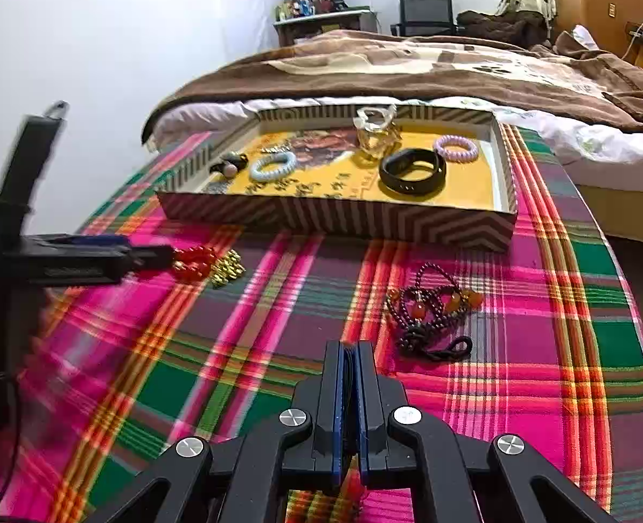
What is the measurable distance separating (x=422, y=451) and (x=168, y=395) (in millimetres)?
164

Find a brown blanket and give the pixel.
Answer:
(428, 63)

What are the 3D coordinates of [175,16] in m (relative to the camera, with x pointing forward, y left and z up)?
(1.339, 0.841, 1.361)

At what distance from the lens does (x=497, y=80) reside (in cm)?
77.0

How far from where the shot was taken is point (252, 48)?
6.672 ft

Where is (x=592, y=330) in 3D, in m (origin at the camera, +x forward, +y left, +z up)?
(0.149, -0.165, -0.042)

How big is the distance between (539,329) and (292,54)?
1.237 meters

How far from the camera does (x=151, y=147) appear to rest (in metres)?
1.479

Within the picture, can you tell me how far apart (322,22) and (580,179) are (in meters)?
2.508

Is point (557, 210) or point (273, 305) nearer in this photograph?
point (273, 305)

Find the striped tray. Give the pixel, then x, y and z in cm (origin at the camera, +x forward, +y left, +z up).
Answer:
(337, 219), at (24.2, -1.2, 3.1)

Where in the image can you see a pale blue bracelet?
(272, 168)

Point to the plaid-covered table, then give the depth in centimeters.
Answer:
(590, 337), 14.6 centimeters

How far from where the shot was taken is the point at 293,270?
0.768 ft

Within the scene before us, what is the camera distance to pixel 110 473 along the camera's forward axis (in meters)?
0.132

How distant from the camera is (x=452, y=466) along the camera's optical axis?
53 millimetres

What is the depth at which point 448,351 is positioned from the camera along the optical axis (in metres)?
0.160

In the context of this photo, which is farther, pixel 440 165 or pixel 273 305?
pixel 440 165

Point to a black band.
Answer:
[412,171]

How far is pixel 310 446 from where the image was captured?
6.7 cm

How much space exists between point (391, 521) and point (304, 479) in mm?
85

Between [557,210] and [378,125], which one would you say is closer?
[557,210]
